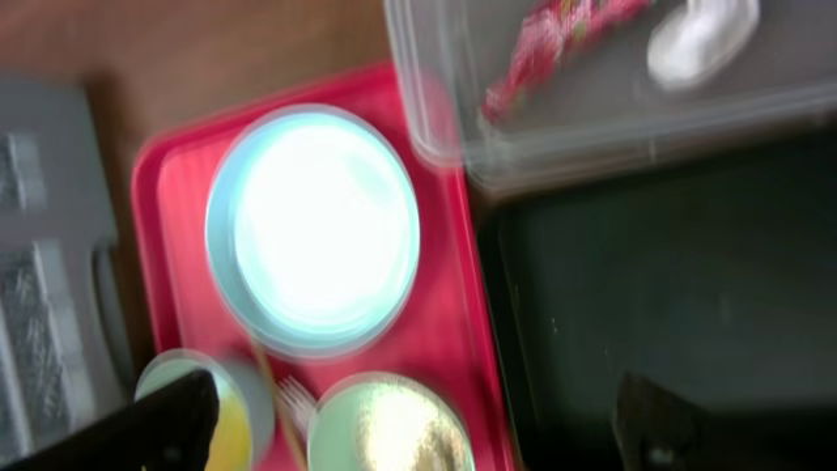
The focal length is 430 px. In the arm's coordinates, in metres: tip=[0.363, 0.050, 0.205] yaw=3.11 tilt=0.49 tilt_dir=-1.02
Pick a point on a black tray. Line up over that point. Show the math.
Black tray: pixel (661, 272)
Going straight down, the gripper lands at: (500, 278)
Offset right in the image ≈ 0.101 m
Offset up in the image ≈ 0.007 m
Image right, in the arm's axes = (cos(yaw), sin(yaw)) = (cos(3.11), sin(3.11)) = (-1.000, 0.032)
Image up, in the arm's axes = (-sin(yaw), cos(yaw)) = (-0.032, -1.000)
Move = offset right * image right + offset up * image up = 0.101 * (-1.000, 0.032) + 0.007 * (-0.032, -1.000) = (-0.101, -0.004) m
New position = tip + move = (0.363, 0.050) + (-0.101, -0.004) = (0.262, 0.046) m
Distance to move = sqrt((-0.101)^2 + (-0.004)^2) = 0.101 m
Lined up to begin with (within 0.02 m)? 0.101 >= 0.02, so no
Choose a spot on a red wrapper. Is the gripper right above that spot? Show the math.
Red wrapper: pixel (565, 25)
Going straight down, the gripper lands at: (500, 278)
Offset right in the image ≈ 0.041 m
Offset up in the image ≈ 0.162 m
Image right, in the arm's axes = (cos(yaw), sin(yaw)) = (cos(3.11), sin(3.11)) = (-1.000, 0.032)
Image up, in the arm's axes = (-sin(yaw), cos(yaw)) = (-0.032, -1.000)
Move = offset right * image right + offset up * image up = 0.041 * (-1.000, 0.032) + 0.162 * (-0.032, -1.000) = (-0.046, -0.161) m
New position = tip + move = (0.363, 0.050) + (-0.046, -0.161) = (0.317, -0.111) m
Distance to move = sqrt((-0.046)^2 + (-0.161)^2) = 0.167 m
Lined up (within 0.02 m)? 0.167 >= 0.02, so no
